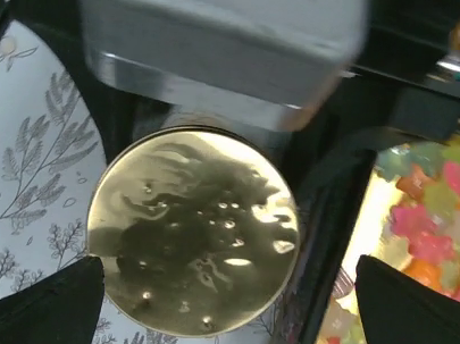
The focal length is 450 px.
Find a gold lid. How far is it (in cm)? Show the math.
Position in the image: (193, 235)
Endpoints: (153, 134), (234, 328)
Apparent span = √((234 − 153)² + (328 − 134)²) = 210 px
Physical span ≈ 8.2 cm
Depth = focal length × physical span ÷ apparent span = 450 × 8.2 ÷ 210 = 17.6 cm
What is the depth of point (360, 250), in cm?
24.3
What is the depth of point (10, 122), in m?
0.220
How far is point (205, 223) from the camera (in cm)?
17.2
